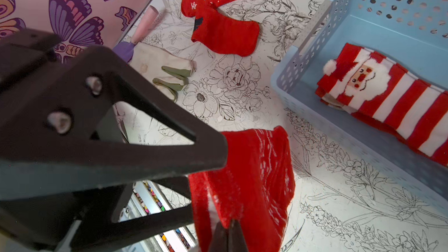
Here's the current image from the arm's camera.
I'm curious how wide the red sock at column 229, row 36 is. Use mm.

78

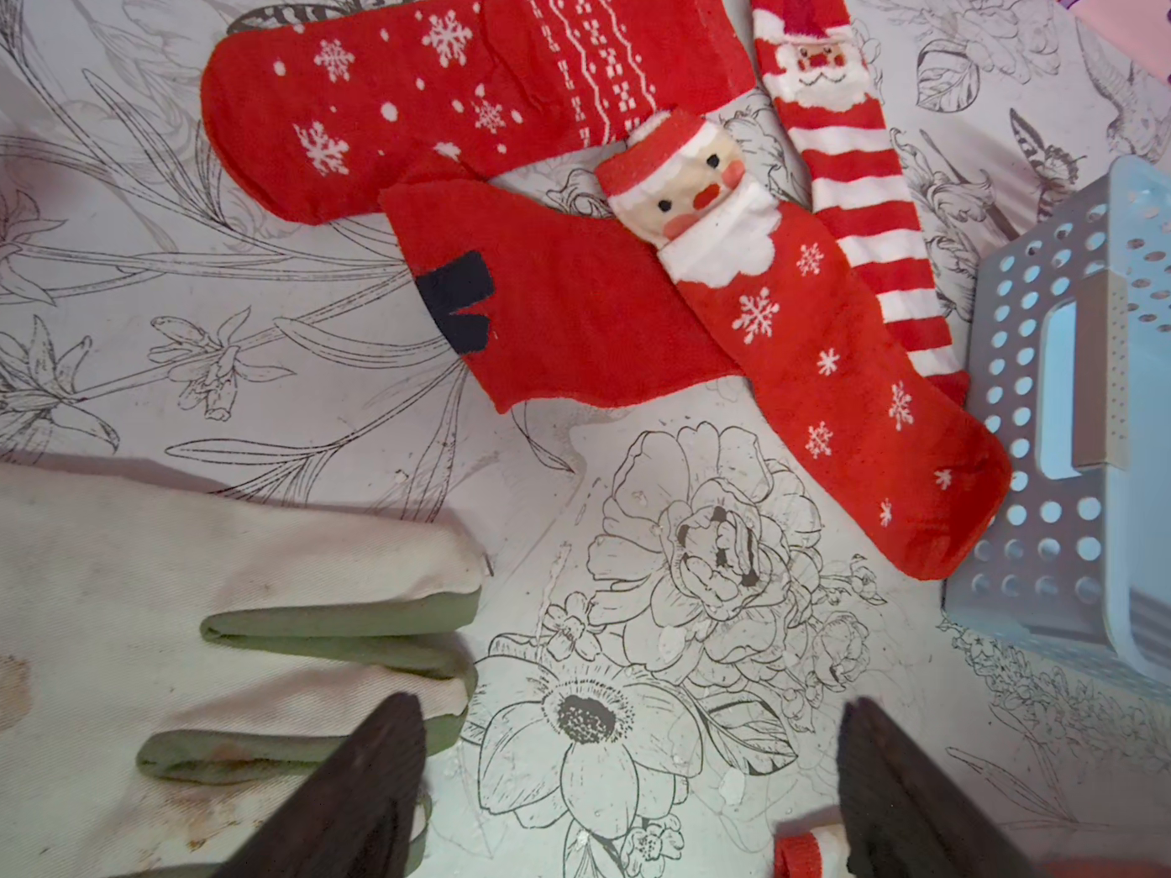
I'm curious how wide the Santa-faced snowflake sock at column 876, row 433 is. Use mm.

73

